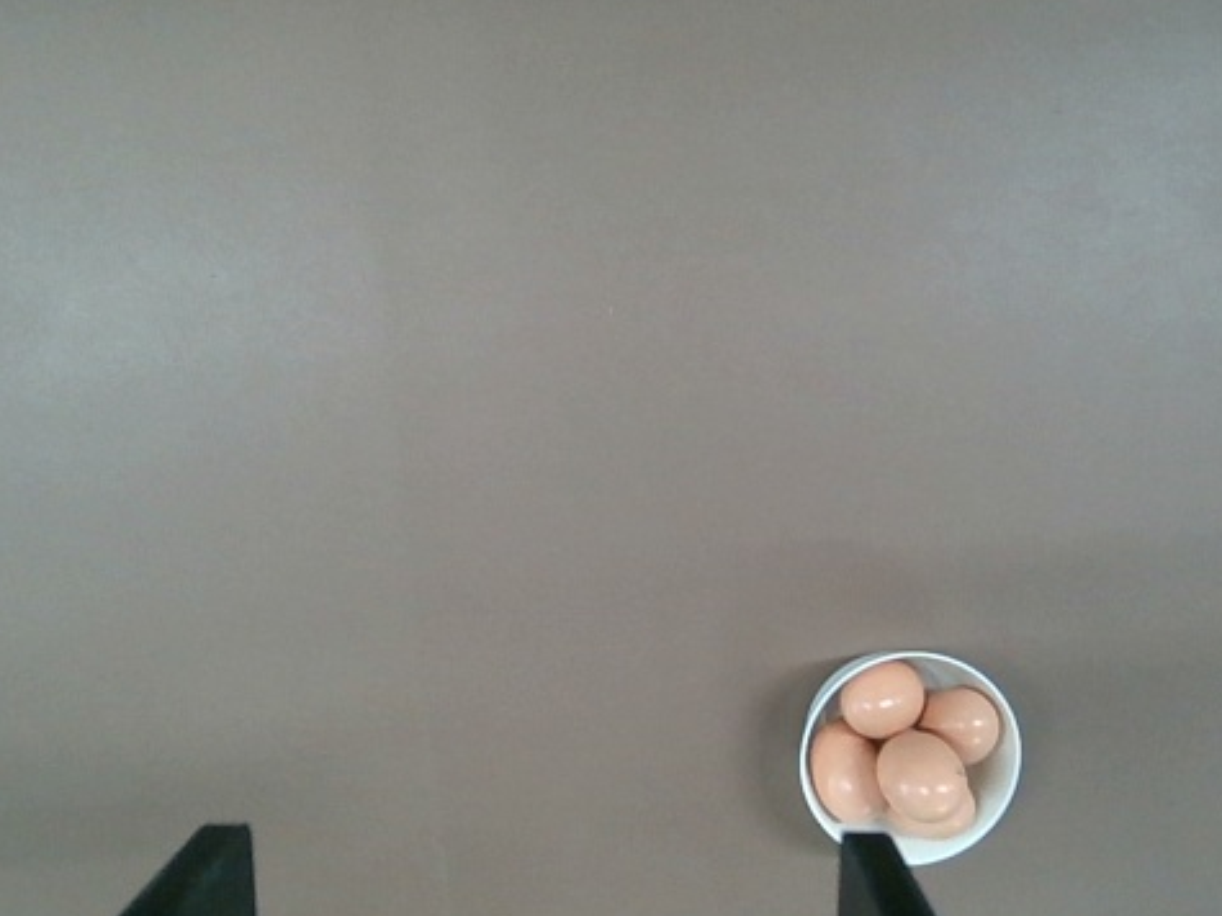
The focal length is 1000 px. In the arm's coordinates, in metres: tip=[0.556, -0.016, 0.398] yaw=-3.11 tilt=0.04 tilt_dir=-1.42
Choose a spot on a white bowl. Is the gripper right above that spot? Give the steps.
White bowl: pixel (994, 780)
Spot straight below the gripper: (598, 540)
Gap right in the picture ≈ 0.214 m
Gap up in the picture ≈ -0.130 m
Picture right, in the arm's axes = (cos(yaw), sin(yaw)) = (cos(-3.11), sin(-3.11)) = (-1.000, -0.032)
Picture up, in the arm's axes = (-sin(yaw), cos(yaw)) = (0.032, -1.000)
Move = gap right × picture right + gap up × picture up = 0.214 × (-1.000, -0.032) + (-0.130) × (0.032, -1.000) = (-0.218, 0.123) m
Target = tip + move = (0.556, -0.016) + (-0.218, 0.123) = (0.338, 0.107) m
Distance to move = √((-0.218)² + 0.123²) = 0.250 m
Lined up (within 0.02 m)? 0.250 ≥ 0.02, so no
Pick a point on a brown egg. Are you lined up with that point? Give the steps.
Brown egg: pixel (960, 716)
Spot straight below the gripper: (598, 540)
Gap right in the picture ≈ 0.193 m
Gap up in the picture ≈ -0.092 m
Picture right, in the arm's axes = (cos(yaw), sin(yaw)) = (cos(-3.11), sin(-3.11)) = (-1.000, -0.032)
Picture up, in the arm's axes = (-sin(yaw), cos(yaw)) = (0.032, -1.000)
Move = gap right × picture right + gap up × picture up = 0.193 × (-1.000, -0.032) + (-0.092) × (0.032, -1.000) = (-0.196, 0.086) m
Target = tip + move = (0.556, -0.016) + (-0.196, 0.086) = (0.360, 0.070) m
Distance to move = √((-0.196)² + 0.086²) = 0.214 m
Lined up (within 0.02 m)? 0.214 ≥ 0.02, so no
